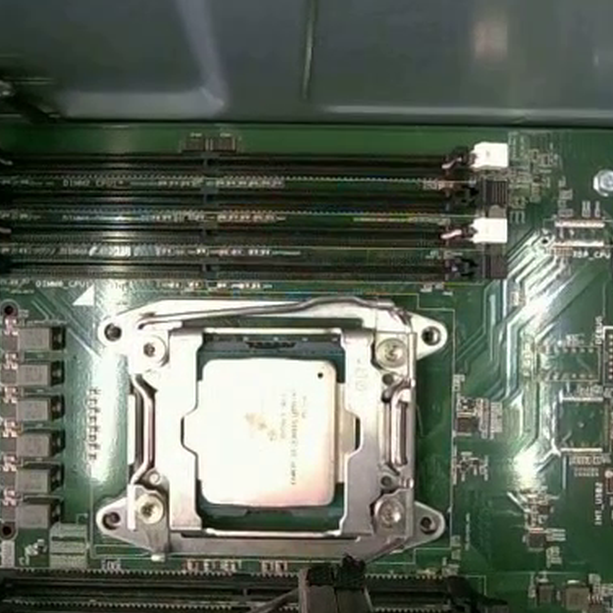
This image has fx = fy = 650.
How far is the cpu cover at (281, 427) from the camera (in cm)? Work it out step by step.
Physical size ≈ 8.3 cm
Edges: (127, 427), (414, 427)
Size in the image = 414 - 127 = 287 px
Distance from the camera = focal length * physical size / size in the image = 650 * 8.3 / 287 = 18.8 cm
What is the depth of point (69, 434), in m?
0.19
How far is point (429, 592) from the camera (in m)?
0.19
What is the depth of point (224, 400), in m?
0.18
